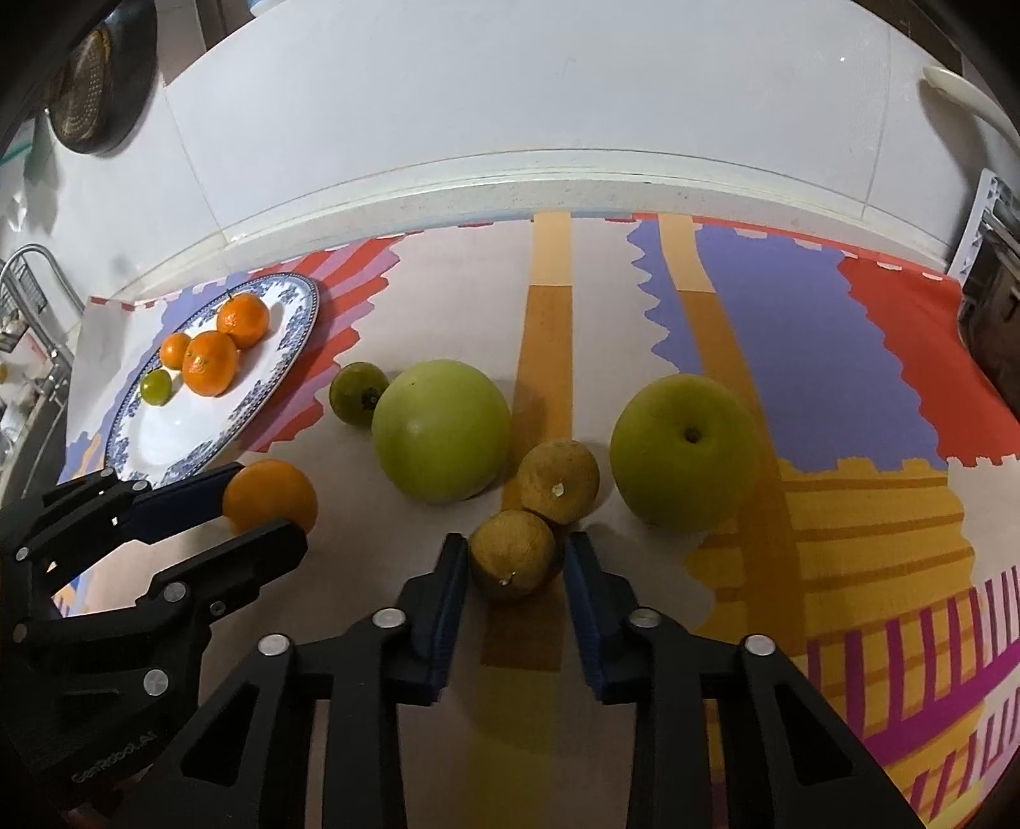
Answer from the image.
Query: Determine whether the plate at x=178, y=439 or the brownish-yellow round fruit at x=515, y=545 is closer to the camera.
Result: The brownish-yellow round fruit
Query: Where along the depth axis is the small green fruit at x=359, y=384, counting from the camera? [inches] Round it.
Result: ~6 in
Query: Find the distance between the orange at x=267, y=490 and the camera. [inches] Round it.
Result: ~4 in
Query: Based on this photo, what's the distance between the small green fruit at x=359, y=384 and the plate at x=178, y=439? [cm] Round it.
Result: ~15 cm
